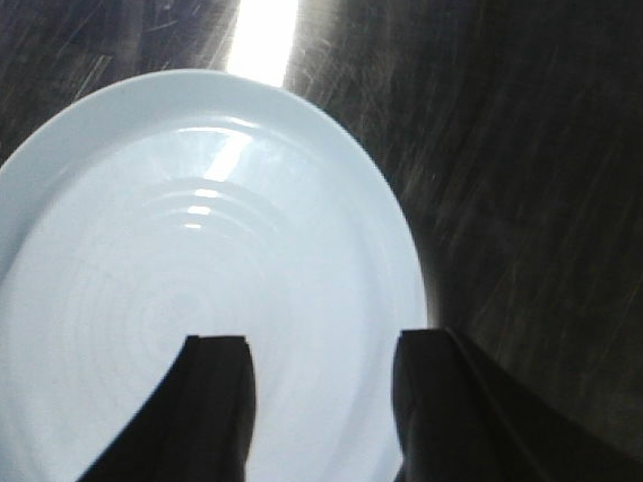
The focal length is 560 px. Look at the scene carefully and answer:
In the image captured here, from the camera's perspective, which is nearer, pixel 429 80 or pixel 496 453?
pixel 496 453

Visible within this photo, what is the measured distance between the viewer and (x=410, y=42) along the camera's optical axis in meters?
0.229

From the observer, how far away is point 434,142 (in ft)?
0.706

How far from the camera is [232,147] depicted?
231 millimetres

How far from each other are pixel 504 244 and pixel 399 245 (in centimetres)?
3.7

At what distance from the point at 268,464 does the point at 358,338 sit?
5.4 centimetres

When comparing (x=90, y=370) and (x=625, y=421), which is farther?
(x=90, y=370)

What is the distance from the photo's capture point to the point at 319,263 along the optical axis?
213 mm

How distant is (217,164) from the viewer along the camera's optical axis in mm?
230

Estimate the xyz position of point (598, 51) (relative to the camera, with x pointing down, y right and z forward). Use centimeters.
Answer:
(-7.2, 10.4, 21.3)

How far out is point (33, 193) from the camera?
0.737ft

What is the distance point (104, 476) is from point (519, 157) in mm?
180

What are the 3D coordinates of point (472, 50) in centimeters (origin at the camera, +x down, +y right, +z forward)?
(-7.5, 6.0, 22.1)

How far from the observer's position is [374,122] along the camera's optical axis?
8.80 inches

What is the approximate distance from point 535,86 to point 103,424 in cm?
20.8

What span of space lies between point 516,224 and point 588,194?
0.026 m

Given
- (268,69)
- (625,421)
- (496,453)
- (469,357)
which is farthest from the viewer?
(268,69)

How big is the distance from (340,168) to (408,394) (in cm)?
13.5

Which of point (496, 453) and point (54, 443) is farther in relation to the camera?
point (54, 443)

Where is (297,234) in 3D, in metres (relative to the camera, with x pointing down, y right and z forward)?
(-0.003, -0.009, 0.217)

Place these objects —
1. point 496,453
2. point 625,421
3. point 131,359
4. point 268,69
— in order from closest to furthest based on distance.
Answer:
1. point 496,453
2. point 625,421
3. point 131,359
4. point 268,69

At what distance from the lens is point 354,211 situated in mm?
214

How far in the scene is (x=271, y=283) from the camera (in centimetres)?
21.4
